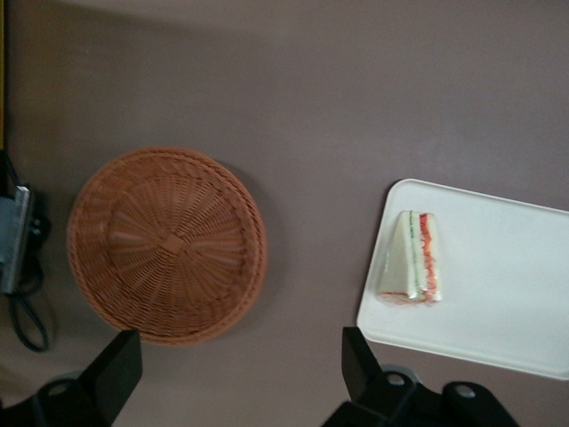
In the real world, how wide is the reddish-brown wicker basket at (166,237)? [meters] 0.290 m
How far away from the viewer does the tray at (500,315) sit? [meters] 0.551 m
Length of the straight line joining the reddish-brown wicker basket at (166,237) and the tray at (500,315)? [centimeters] 54.7 cm
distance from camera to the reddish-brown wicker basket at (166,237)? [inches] 21.2 in
